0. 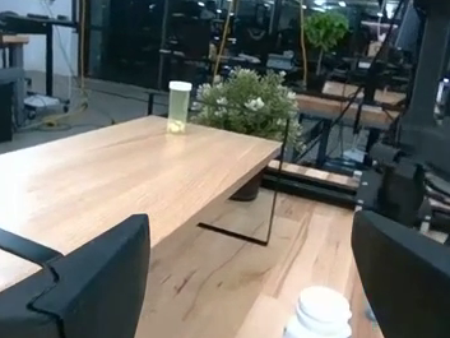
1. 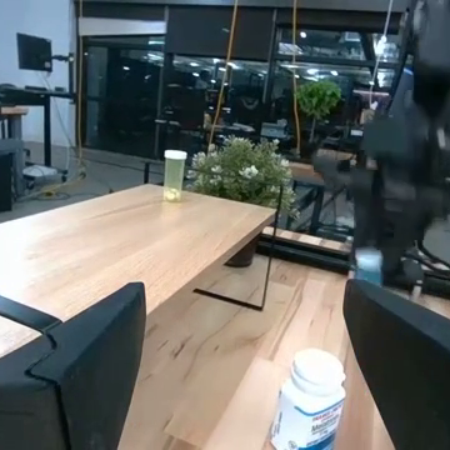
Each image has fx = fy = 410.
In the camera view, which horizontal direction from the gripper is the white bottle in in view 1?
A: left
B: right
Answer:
B
